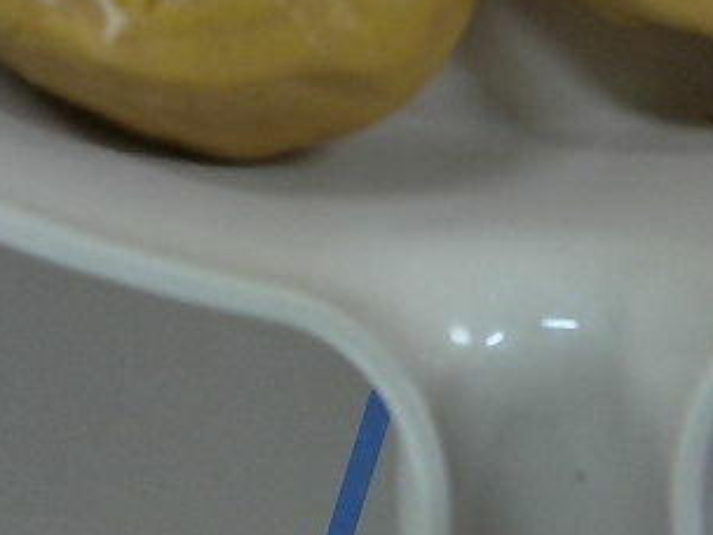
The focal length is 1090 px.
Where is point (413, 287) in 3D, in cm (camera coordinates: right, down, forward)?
(0.6, 0.2, 11.5)

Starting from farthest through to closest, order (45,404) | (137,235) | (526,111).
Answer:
1. (45,404)
2. (526,111)
3. (137,235)

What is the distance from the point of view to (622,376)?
11.1 cm

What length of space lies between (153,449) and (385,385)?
1.026ft

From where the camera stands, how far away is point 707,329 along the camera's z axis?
0.363 feet

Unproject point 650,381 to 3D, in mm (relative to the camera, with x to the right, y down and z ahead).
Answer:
(30, 12, 111)

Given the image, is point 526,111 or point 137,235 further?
point 526,111

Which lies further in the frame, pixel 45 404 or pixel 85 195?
pixel 45 404

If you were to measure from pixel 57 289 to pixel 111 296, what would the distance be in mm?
18

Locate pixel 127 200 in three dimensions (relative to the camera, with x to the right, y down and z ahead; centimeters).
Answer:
(-2.2, -0.7, 10.8)

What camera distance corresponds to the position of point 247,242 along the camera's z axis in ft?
0.366

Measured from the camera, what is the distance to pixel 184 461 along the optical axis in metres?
0.408

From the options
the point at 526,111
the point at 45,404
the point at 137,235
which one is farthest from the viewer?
the point at 45,404

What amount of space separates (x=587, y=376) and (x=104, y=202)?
0.167 ft

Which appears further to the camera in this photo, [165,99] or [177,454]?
[177,454]

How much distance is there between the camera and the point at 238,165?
0.410 feet

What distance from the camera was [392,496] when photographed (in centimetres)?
41.5

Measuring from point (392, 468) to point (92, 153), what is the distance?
0.314 meters

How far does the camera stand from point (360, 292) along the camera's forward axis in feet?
0.374

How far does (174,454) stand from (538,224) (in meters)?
0.307

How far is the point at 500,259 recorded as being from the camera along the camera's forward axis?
117 mm

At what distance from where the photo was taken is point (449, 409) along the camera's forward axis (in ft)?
0.363

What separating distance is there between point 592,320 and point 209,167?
0.045m
